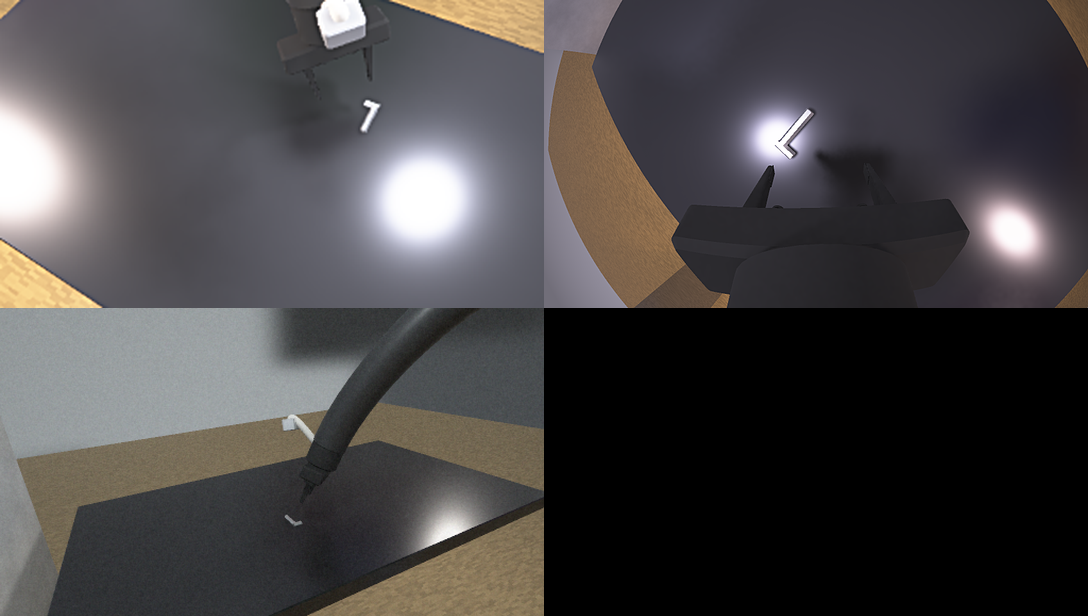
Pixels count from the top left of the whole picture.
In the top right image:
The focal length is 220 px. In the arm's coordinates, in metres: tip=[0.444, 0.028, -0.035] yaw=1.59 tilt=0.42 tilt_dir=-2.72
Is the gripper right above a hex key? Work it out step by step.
Hex key: at (793, 133)
Where the gripper would land: (827, 157)
Error right in the picture: about -0.027 m
Error up in the picture: about 0.021 m
Picture right, in the arm's axes = (cos(yaw), sin(yaw)) = (cos(1.59), sin(1.59)) = (-0.019, 1.000)
Picture up, in the arm's axes = (-sin(yaw), cos(yaw)) = (-1.000, -0.019)
Move = error right * picture right + error up * picture up = -0.027 * (-0.019, 1.000) + 0.021 * (-1.000, -0.019) = (-0.020, -0.027) m
Goal = tip + move = (0.444, 0.028) + (-0.020, -0.027) = (0.424, 0.001) m
Distance to move = sqrt((-0.020)^2 + (-0.027)^2) = 0.034 m
Lined up (within 0.02 m)? 0.034 >= 0.02, so no
